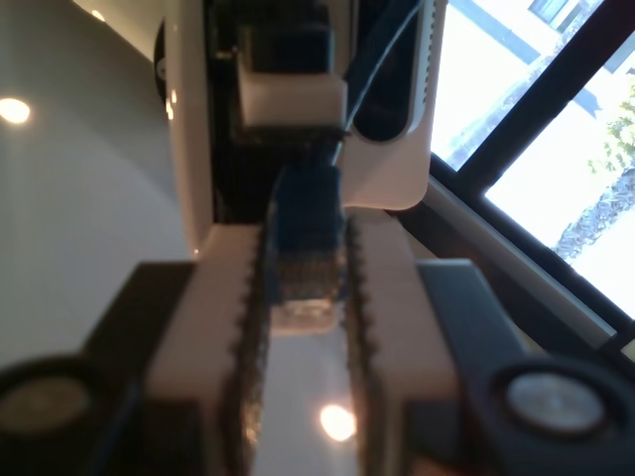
Need depth of the surface at <547, 101> from the camera. Report lengths in m. Leave out the unit. -> 1.99
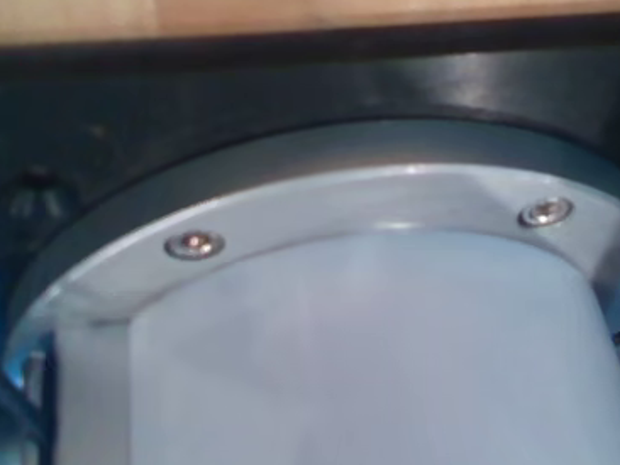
Need depth of the surface at <175, 4> from the camera. Report lengths in m. Leave out the unit. -> 0.13
